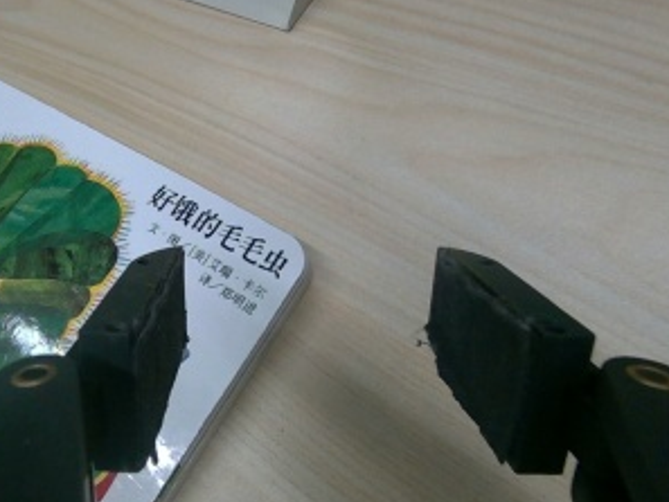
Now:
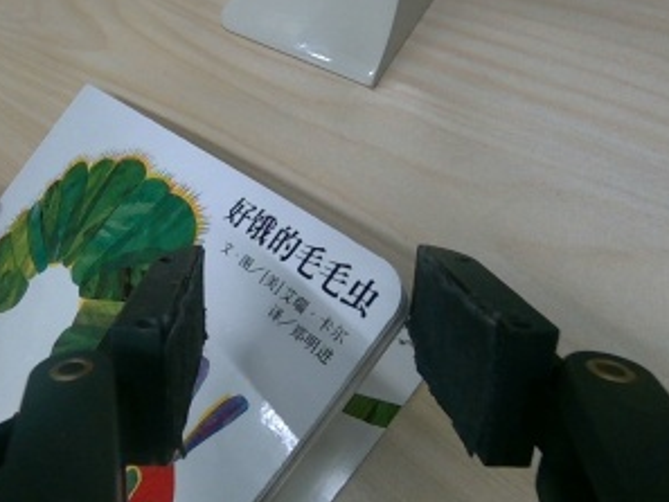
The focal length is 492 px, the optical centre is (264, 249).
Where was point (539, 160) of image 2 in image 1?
[443, 85]
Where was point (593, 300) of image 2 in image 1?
[498, 202]
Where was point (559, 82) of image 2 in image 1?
[458, 20]
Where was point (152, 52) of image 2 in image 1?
[75, 11]
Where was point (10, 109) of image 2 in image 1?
out of view
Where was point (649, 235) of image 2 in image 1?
[544, 141]
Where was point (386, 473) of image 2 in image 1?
[300, 388]
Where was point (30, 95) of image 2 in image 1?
out of view
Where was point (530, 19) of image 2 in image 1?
out of view
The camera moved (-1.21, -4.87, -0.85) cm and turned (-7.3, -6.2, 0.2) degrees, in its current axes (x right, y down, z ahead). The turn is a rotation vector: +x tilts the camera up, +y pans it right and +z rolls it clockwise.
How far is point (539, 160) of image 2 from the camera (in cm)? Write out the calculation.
Same point in image 1: (443, 85)
Lens distortion: small
Without the rotation = (443, 85) rotated by (7.3, 6.2, -0.2) degrees = (517, 1)
Parallax in y = 1 − 160 = -159 px
Pixels from centre = 1 − 249 = -248 px
Depth = (focal length × move down − pixels from centre × move ahead) / parallax = (492 × (-4.87) − (-248) × (-0.85)) / (-159) = (-2396.04 − 210.8) / (-159) = -2606.84 / (-159) = 16.4 cm
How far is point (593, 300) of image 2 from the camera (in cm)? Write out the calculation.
Same point in image 1: (498, 202)
Lens distortion: small
Without the rotation = (498, 202) rotated by (7.3, 6.2, -0.2) degrees = (573, 132)
Parallax in y = 132 − 300 = -168 px
Pixels from centre = 132 − 249 = -117 px
Depth = (focal length × move down − pixels from centre × move ahead) / parallax = (492 × (-4.87) − (-117) × (-0.85)) / (-168) = (-2396.04 − 99.45) / (-168) = -2495.49 / (-168) = 14.9 cm
